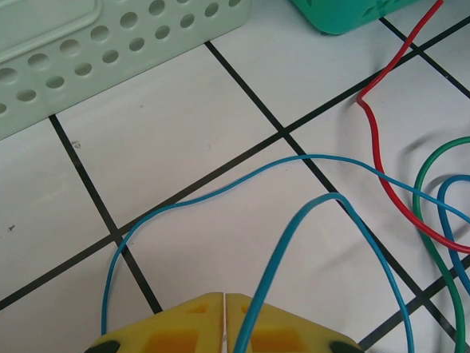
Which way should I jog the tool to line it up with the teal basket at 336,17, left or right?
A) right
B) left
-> A) right
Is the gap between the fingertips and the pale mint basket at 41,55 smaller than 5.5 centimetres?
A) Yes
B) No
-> B) No
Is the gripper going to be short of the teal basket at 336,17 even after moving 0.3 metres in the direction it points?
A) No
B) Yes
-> A) No
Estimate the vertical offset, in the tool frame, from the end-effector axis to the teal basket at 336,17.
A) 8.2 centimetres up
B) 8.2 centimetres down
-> A) 8.2 centimetres up
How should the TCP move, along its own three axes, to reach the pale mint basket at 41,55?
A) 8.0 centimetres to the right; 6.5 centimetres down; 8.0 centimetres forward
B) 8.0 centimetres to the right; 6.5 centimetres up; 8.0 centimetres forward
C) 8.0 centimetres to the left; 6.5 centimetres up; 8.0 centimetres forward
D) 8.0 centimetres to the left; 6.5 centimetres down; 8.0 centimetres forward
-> C) 8.0 centimetres to the left; 6.5 centimetres up; 8.0 centimetres forward
